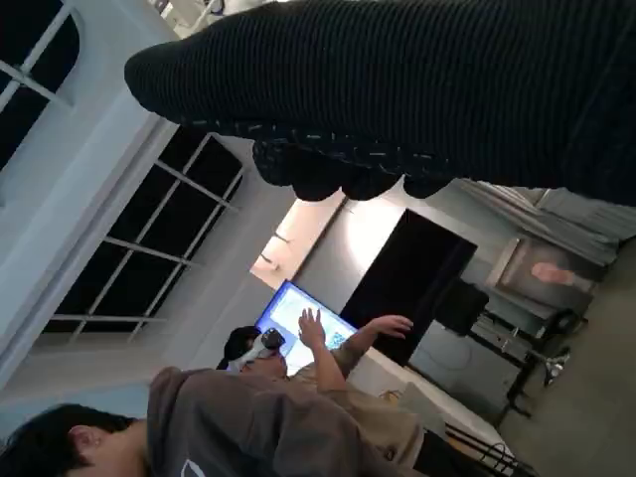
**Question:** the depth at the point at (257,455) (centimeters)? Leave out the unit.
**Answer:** 49.0

